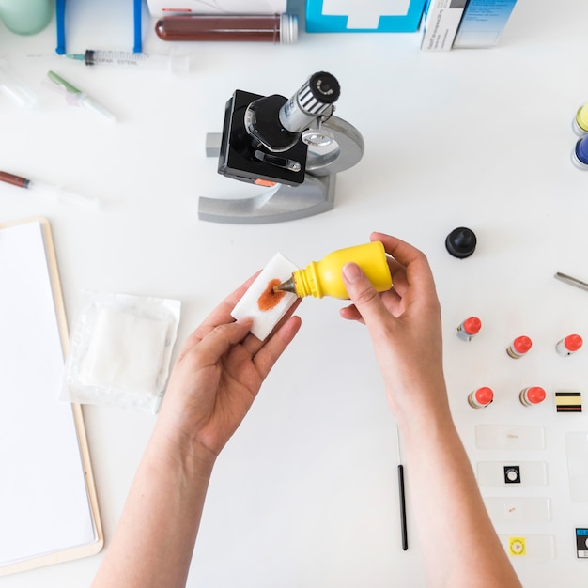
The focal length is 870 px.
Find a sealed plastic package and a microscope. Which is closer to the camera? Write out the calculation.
Sealed plastic package: at (120, 350), depth ≈ 85.9 cm
Microscope: at (283, 152), depth ≈ 78.1 cm
Compare the depths: 78.1 < 85.9
Closer: microscope
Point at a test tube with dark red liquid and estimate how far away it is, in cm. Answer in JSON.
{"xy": [230, 27], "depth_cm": 90.9}
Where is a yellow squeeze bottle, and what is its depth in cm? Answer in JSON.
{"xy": [332, 272], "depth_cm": 74.4}
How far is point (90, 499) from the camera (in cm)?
84.1
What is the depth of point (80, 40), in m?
0.924
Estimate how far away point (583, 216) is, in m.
0.897
